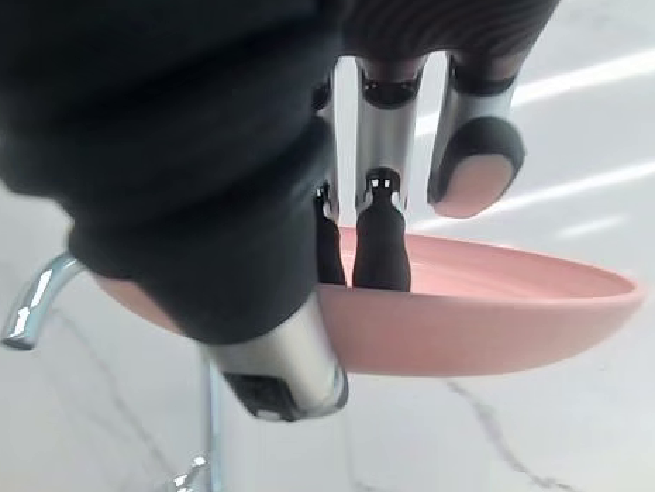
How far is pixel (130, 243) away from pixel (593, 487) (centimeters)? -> 49.2
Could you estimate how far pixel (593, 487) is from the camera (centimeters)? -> 39.2
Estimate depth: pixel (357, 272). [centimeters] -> 13.0
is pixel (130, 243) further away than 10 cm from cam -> No
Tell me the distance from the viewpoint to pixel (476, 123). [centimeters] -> 10.8
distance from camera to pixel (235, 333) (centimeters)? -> 7.1
